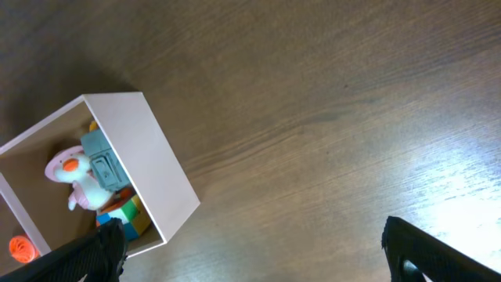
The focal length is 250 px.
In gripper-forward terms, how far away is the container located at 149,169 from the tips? about 20 cm
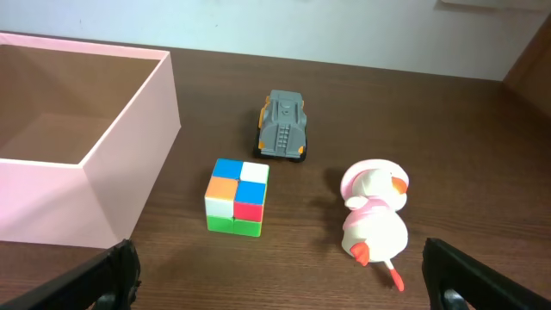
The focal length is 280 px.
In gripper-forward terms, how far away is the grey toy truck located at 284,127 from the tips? about 21 cm
